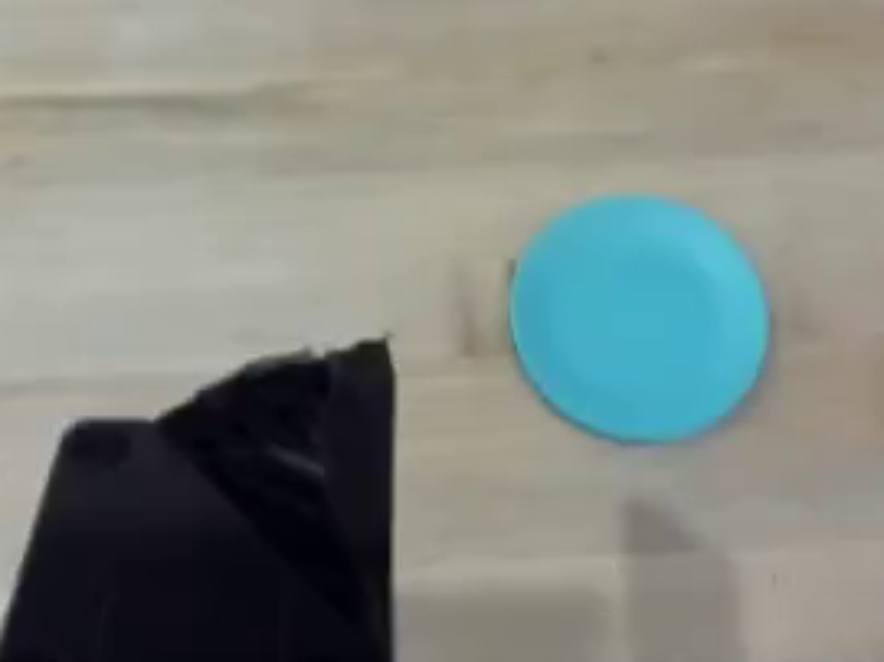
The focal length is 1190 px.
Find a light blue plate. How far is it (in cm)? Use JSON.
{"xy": [640, 299], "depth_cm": 53.6}
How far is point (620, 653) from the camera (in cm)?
49.6
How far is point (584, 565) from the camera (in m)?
0.506
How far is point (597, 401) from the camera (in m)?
0.521
